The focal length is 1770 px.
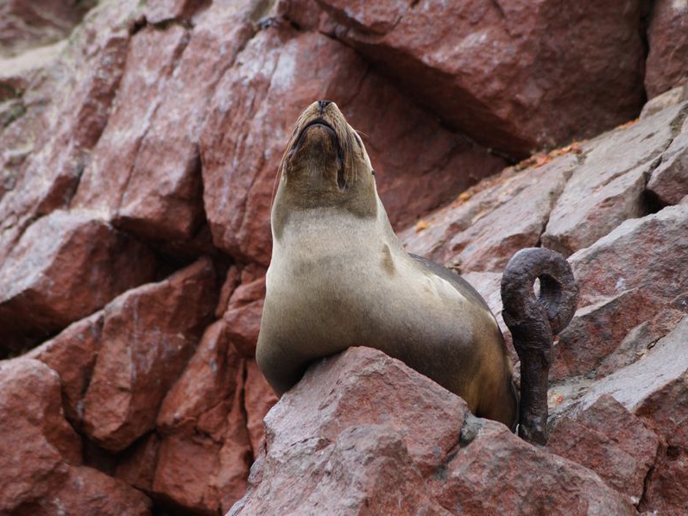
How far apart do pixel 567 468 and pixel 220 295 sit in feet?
30.5

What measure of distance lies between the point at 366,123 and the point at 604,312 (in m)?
6.57

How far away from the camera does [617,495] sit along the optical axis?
21.1 feet

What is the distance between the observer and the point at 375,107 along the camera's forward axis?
1494 cm

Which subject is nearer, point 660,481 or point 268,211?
point 660,481

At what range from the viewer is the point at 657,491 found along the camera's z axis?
22.5ft

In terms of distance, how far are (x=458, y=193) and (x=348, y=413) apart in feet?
27.2

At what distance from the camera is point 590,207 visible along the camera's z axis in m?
10.2

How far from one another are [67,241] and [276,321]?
28.0 ft

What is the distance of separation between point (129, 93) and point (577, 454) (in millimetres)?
11356

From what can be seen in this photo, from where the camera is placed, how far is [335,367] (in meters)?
7.15

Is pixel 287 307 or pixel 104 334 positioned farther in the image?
pixel 104 334

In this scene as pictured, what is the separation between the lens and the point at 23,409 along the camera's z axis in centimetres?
1361

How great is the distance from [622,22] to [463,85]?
1352 mm

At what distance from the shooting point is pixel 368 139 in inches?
579

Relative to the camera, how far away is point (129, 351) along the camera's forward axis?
48.4 ft

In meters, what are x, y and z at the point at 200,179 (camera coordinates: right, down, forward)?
(-1.26, -0.70, 15.57)

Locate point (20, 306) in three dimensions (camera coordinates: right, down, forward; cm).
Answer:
(-284, 43, 1551)

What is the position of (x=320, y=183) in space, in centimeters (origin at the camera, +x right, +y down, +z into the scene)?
(-10, -33, 770)

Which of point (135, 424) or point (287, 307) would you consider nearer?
point (287, 307)

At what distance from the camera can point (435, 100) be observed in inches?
575
